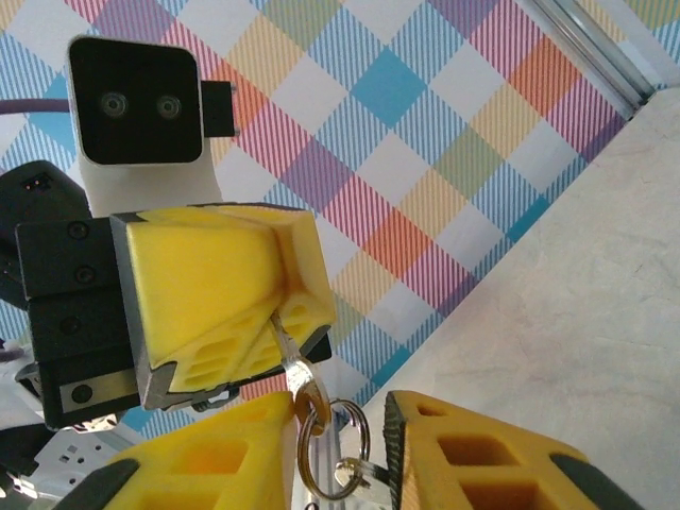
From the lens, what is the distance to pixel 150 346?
9.3 cm

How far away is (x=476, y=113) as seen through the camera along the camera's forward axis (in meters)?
0.663

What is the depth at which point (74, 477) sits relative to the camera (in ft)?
1.316

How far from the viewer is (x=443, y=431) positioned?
7.1cm

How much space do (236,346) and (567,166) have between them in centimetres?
73.6

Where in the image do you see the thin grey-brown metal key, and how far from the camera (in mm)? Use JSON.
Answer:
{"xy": [289, 354], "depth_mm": 92}

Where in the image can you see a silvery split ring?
(305, 447)

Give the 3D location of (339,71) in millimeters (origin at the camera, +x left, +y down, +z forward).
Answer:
(-7, -284, 639)

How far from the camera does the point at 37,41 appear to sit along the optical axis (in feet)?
1.993

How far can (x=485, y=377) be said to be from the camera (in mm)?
488

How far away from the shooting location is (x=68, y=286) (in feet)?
0.432

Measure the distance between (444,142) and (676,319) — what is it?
1.368ft

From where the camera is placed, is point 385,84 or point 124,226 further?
point 385,84

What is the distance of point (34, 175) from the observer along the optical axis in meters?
0.197

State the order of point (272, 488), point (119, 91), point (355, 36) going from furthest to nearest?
point (355, 36)
point (119, 91)
point (272, 488)

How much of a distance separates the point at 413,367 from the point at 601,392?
30.5cm

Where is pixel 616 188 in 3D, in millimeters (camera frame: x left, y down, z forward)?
(-355, -85, 521)

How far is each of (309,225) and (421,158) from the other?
0.606m

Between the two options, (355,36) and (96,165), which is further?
(355,36)
